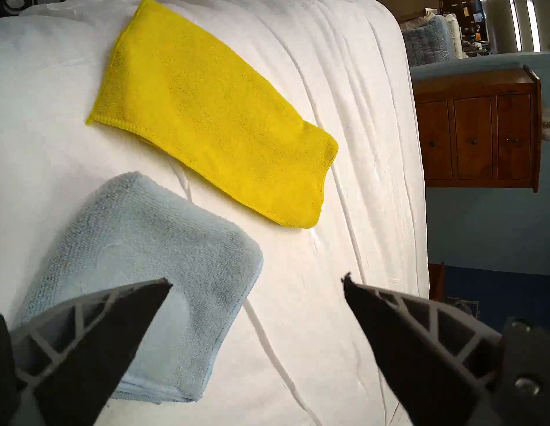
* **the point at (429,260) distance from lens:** 255.5 centimetres
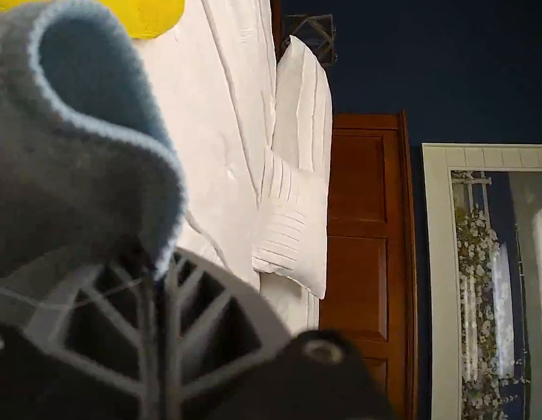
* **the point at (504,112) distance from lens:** 232.4 centimetres
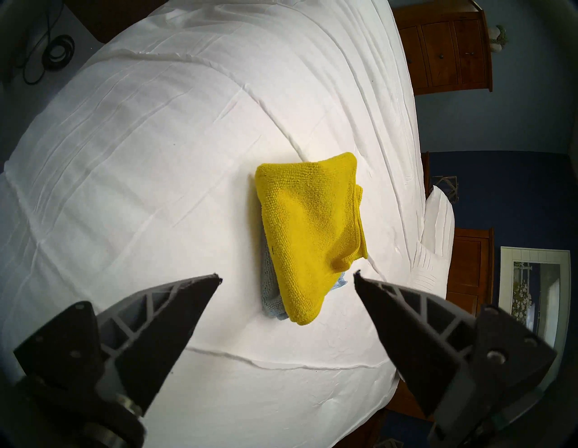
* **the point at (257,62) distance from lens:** 21.8 centimetres
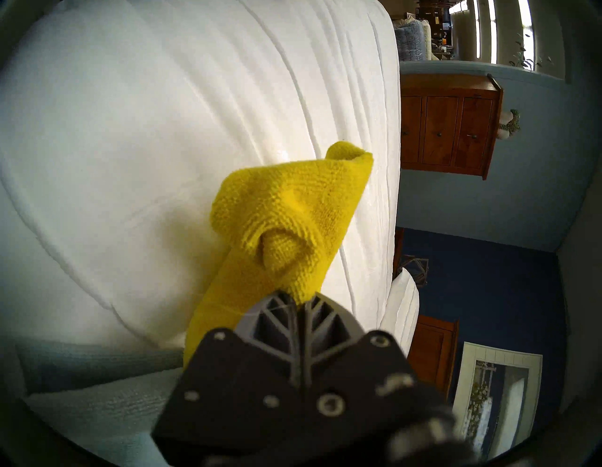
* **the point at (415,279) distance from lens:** 185.0 centimetres
